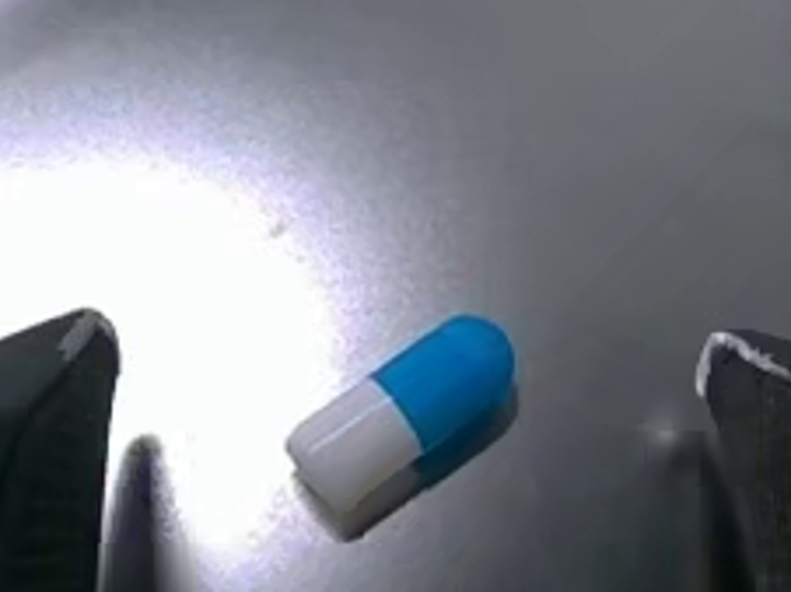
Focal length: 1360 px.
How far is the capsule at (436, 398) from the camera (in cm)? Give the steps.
Physical size ≈ 2.0 cm
Edges: (308, 489), (508, 348)
Size in pixels = √((508 − 308)² + (489 − 348)²) = 245 px
Depth = focal length × physical size / size in pixels = 1360 × 2.0 / 245 = 11.1 cm
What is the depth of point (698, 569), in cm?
10.8
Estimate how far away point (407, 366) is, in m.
0.111
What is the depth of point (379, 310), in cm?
11.8
